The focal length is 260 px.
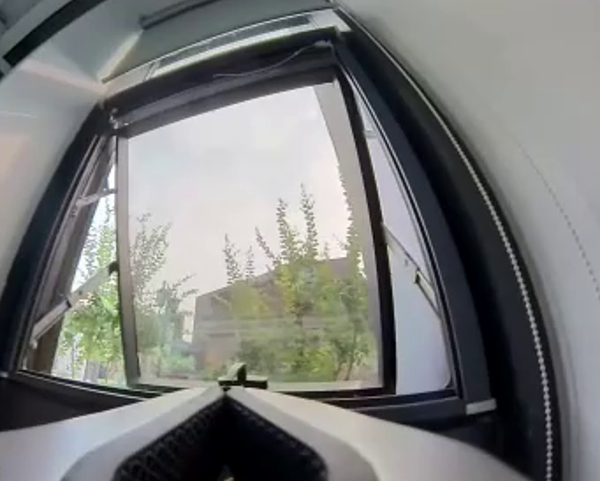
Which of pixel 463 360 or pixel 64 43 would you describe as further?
pixel 64 43

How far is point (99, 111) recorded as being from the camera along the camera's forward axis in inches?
23.43

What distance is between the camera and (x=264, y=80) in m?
0.635

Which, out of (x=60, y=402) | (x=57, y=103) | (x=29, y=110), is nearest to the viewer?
(x=60, y=402)

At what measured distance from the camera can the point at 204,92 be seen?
2.064ft

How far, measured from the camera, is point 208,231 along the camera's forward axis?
2.091 ft

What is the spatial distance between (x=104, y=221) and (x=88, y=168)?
0.151 m

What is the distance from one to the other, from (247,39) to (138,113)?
36.2 centimetres

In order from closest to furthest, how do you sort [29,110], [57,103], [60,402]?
1. [60,402]
2. [29,110]
3. [57,103]

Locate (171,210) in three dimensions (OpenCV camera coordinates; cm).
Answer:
(-33.3, -8.4, 64.7)

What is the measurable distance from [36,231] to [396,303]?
0.756 meters

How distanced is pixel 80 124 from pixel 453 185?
2.704 feet

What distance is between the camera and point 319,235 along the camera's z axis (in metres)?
0.630

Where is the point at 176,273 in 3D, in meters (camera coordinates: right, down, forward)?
(-0.310, 0.085, 0.625)

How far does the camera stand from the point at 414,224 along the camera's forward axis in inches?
13.21

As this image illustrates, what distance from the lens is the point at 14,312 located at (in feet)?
0.965

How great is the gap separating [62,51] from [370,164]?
84.2 cm

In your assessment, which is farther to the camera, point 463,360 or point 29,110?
point 29,110

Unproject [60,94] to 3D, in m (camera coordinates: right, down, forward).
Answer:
(-0.575, -0.397, 0.460)

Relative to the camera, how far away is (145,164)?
669 millimetres

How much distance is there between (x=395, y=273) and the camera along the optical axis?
54.8cm

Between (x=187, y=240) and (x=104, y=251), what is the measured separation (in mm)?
234

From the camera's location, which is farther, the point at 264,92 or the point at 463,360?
the point at 264,92
